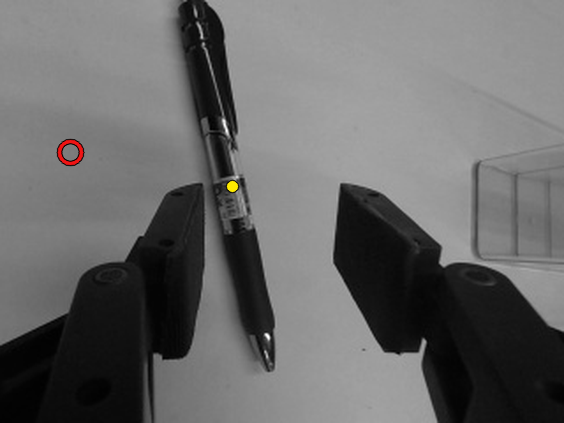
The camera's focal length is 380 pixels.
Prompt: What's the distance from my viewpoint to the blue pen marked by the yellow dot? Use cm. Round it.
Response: About 14cm

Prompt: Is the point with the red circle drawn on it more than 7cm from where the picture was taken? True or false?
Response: True

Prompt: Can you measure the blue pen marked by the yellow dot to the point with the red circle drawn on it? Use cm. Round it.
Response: About 6cm

